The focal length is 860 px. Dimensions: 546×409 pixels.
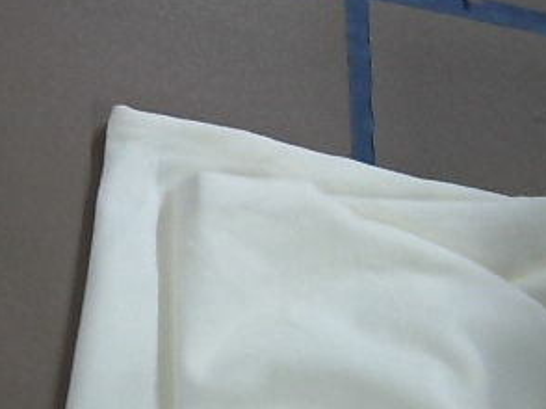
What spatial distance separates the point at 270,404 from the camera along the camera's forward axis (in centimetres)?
24.2

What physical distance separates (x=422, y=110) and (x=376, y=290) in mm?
73

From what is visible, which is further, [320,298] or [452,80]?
[452,80]

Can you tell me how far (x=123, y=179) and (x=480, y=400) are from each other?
0.14 meters

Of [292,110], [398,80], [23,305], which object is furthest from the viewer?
[398,80]

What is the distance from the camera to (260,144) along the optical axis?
270 millimetres

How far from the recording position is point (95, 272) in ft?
0.76

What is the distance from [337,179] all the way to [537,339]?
92 millimetres

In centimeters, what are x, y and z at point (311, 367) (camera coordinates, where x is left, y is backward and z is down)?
(-1.1, -25.1, 4.7)

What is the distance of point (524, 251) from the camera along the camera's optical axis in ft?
1.02

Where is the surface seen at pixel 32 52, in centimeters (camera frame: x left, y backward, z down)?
(6.8, -24.3, -4.3)

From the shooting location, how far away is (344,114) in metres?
0.29

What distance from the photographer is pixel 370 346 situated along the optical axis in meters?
0.26

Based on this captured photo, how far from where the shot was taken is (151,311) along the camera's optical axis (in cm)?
23.5

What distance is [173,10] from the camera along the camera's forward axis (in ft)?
0.89

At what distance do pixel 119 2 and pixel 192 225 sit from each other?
72 mm

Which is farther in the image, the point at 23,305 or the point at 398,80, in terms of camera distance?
the point at 398,80

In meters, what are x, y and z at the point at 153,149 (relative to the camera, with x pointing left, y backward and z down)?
(0.035, -0.251, -0.016)

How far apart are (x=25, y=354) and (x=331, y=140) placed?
0.12 m

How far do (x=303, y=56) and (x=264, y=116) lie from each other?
2.8 cm

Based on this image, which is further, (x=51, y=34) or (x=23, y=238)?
(x=51, y=34)

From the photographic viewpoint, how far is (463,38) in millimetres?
331

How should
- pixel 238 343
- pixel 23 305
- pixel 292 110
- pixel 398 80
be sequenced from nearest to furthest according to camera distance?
pixel 23 305 → pixel 238 343 → pixel 292 110 → pixel 398 80
